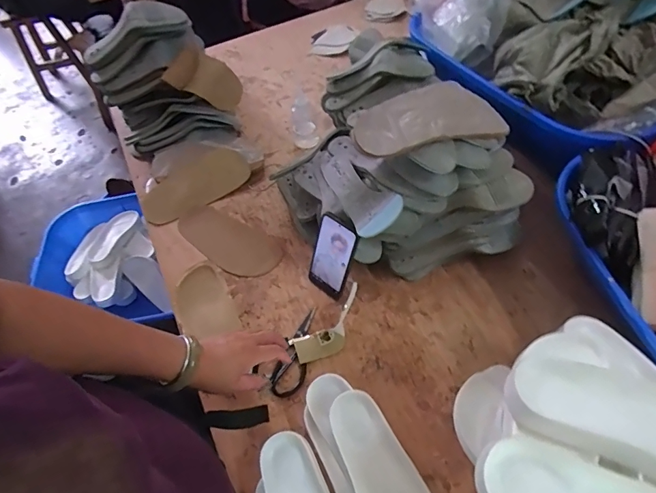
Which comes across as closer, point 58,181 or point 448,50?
point 448,50

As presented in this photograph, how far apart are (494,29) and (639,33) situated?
259 mm

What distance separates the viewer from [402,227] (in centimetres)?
68.2

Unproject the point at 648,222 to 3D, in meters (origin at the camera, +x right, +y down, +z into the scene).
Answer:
(0.444, -0.033, 0.575)

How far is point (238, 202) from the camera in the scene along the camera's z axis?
0.931 metres

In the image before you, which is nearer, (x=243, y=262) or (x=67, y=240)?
(x=243, y=262)

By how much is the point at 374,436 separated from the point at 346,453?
44 millimetres

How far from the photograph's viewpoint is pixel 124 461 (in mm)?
228

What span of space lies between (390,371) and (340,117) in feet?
1.799

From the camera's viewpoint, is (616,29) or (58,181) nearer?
(616,29)

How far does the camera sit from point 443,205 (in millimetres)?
660

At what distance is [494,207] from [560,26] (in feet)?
1.332

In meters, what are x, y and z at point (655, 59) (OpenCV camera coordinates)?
(0.609, -0.347, 0.773)

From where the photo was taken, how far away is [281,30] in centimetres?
133.0

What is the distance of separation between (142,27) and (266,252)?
21.52 inches

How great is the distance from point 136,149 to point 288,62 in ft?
1.691

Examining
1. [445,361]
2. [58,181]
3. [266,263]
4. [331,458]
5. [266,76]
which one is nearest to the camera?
[331,458]

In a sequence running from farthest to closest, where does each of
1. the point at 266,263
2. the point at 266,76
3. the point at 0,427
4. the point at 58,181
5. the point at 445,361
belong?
the point at 58,181, the point at 266,76, the point at 266,263, the point at 445,361, the point at 0,427

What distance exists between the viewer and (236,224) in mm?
893

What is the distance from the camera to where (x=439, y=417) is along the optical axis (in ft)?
2.188

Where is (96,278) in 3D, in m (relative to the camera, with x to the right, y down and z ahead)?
(-0.748, 0.105, 1.343)

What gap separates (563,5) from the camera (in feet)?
2.692

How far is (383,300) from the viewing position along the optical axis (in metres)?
0.782
